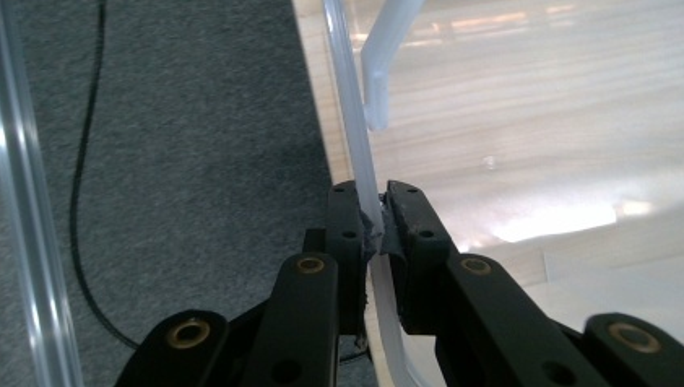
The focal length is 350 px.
point 221,194 depth (from camera): 78.7 cm
depth of point 88,130: 77.2 cm
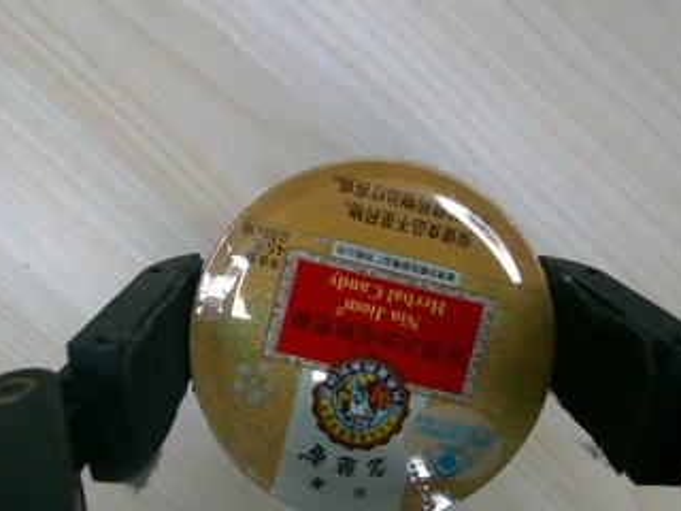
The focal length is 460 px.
the round candy tin located at 371,337 depth (from camera): 7.7 cm
depth of point 584,179: 18.4 cm
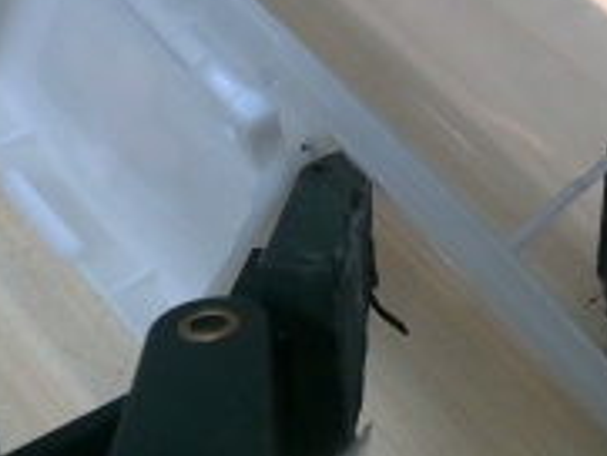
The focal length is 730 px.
point 531,68 depth (from camera): 17.7 cm
depth of point 82,323: 19.0 cm
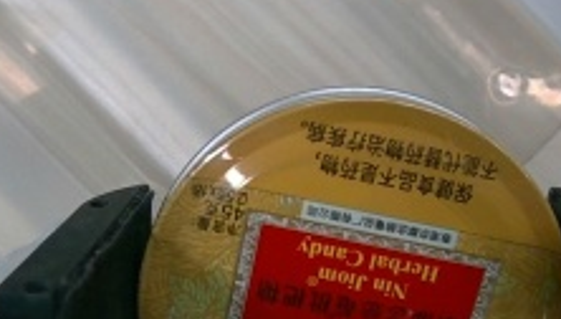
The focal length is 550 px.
point 536,44 depth (from camera): 21.7 cm
depth of the round gold candy tin located at 360,302: 7.6 cm
